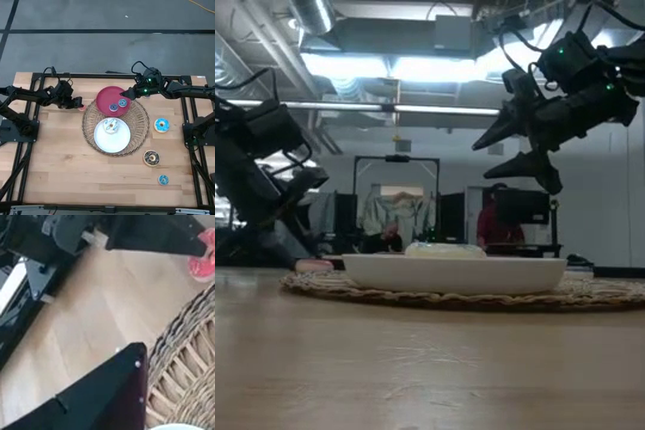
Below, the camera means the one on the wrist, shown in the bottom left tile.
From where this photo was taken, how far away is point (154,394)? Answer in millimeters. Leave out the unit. 370
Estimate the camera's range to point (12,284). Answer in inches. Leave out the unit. 28.8
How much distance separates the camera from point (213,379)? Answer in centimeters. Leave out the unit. 31.9
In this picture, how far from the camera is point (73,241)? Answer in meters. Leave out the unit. 0.308
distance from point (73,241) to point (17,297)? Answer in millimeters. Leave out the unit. 382
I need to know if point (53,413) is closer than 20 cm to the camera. yes
